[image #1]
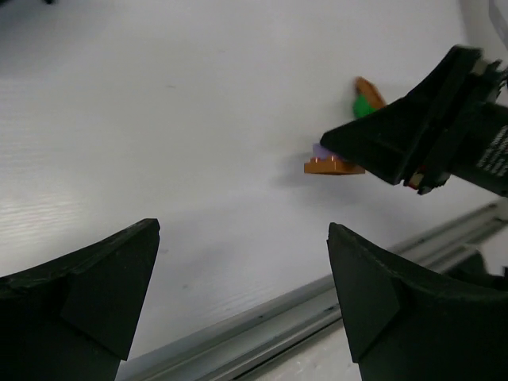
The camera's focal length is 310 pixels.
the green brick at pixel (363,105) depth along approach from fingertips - 28 cm
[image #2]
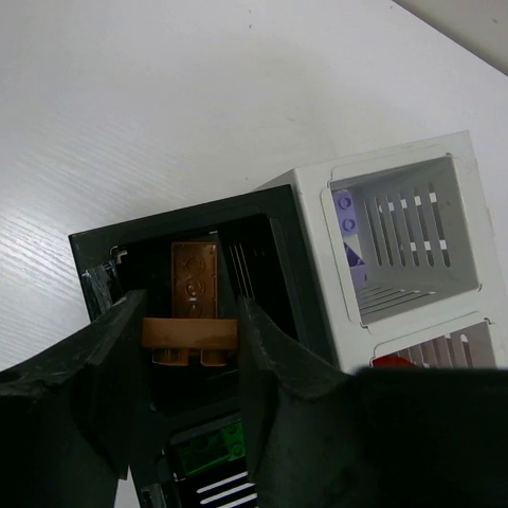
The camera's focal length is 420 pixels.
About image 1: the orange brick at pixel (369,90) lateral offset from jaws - right by 17 cm
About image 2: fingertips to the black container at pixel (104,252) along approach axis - 4 cm
